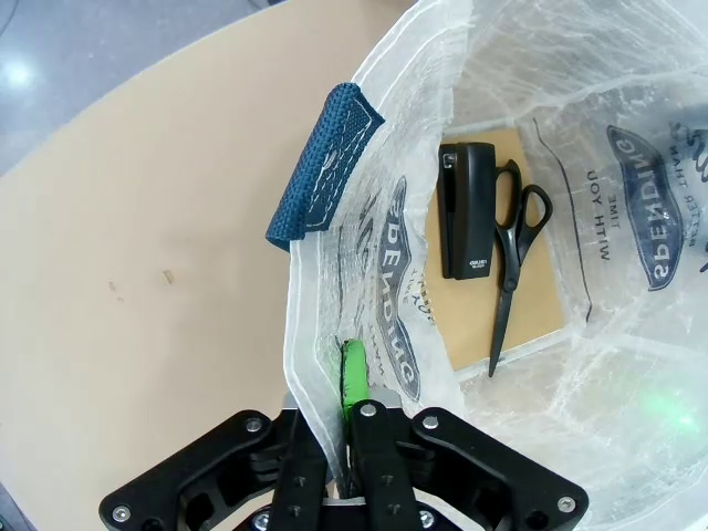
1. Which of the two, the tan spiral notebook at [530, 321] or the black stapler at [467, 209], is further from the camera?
the tan spiral notebook
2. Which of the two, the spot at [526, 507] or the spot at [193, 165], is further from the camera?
the spot at [193, 165]
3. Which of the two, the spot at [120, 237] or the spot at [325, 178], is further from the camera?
the spot at [120, 237]
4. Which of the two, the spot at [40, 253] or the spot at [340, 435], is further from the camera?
the spot at [40, 253]
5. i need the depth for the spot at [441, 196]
approximately 12.8 inches
